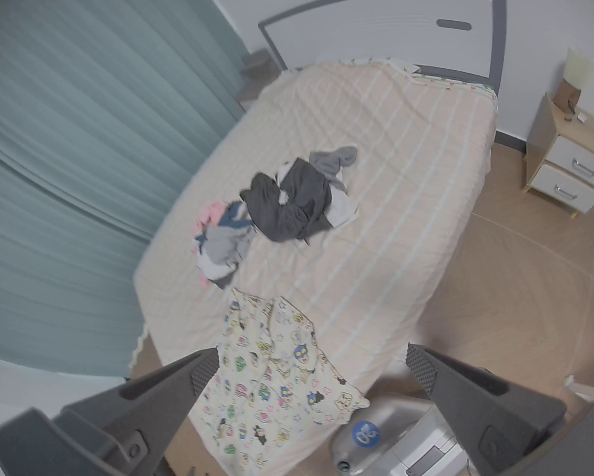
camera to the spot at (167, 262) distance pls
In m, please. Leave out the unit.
1.061
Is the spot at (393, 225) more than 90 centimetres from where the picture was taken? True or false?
False.
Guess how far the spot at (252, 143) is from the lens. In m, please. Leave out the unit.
1.090
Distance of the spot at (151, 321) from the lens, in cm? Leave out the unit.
95.7
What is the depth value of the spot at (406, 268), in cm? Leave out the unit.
49.1
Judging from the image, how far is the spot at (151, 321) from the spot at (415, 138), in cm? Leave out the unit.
155.1
